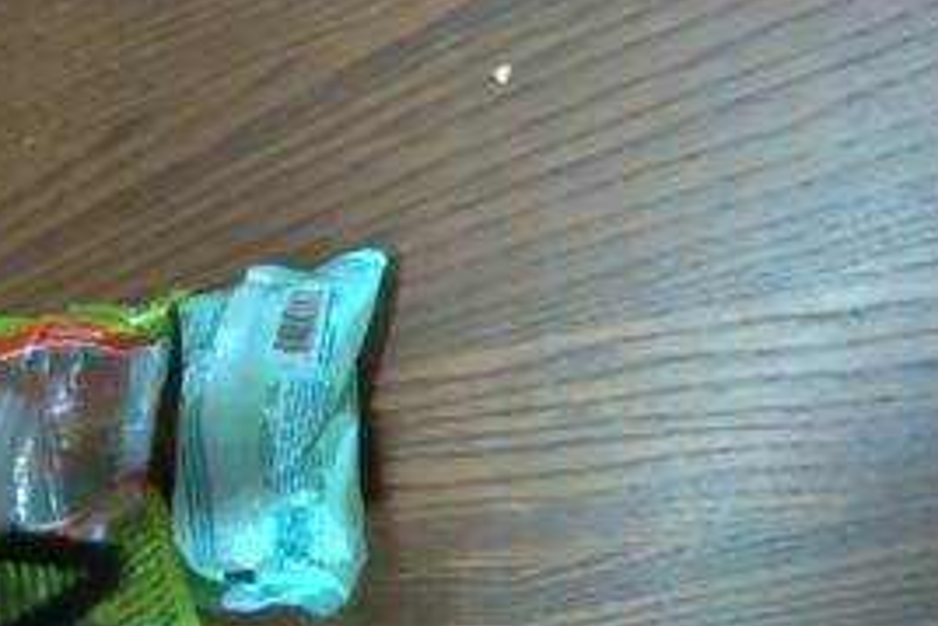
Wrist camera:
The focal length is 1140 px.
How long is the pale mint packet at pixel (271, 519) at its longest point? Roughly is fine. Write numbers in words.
twelve centimetres
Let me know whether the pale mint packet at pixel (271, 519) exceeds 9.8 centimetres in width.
no
